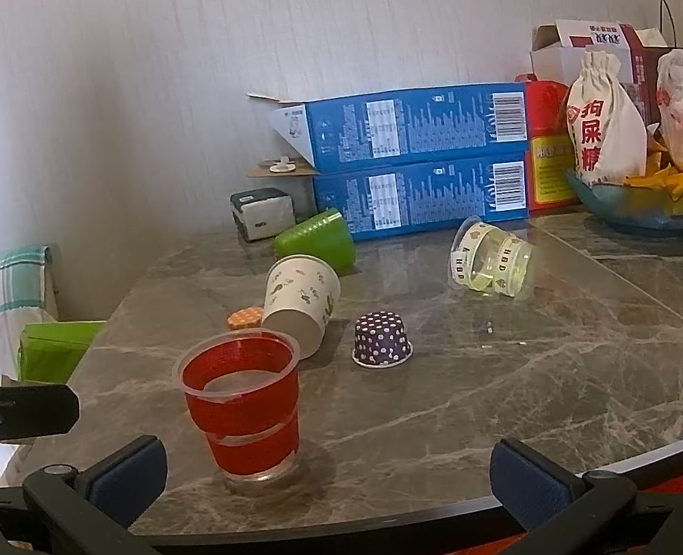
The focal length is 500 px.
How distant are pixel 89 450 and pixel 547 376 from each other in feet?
1.112

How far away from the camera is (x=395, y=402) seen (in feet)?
1.123

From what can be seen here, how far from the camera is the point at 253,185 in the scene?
3.019ft

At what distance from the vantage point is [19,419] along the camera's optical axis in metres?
0.140

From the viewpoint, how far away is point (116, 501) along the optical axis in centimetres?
9.4

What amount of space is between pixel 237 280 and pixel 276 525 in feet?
1.383

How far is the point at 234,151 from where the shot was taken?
89.9cm

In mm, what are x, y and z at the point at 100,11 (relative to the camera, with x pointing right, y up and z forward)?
(-439, 502, 783)

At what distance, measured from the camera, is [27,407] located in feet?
0.471

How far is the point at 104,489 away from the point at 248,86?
872 mm

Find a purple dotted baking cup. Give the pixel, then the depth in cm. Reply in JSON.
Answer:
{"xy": [382, 339], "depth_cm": 38.7}

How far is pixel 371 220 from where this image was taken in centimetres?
70.2

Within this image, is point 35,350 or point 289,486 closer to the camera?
point 289,486

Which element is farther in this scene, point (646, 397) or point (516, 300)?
point (516, 300)

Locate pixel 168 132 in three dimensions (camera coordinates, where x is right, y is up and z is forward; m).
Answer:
(-0.312, 0.269, 0.873)

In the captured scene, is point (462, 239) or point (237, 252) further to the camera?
point (237, 252)

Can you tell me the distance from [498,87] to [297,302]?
447 mm

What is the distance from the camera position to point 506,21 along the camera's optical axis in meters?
0.856
